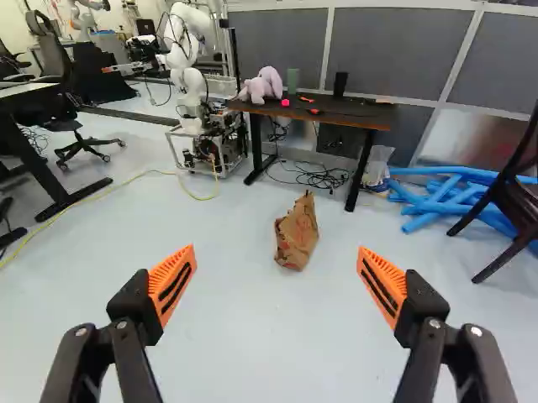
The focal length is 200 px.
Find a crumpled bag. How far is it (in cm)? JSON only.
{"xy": [297, 233], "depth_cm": 107.3}
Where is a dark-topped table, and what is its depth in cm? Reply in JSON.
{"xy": [370, 116], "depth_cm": 115.8}
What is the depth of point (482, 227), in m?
1.346
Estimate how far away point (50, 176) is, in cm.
133.5
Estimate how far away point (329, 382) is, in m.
0.756
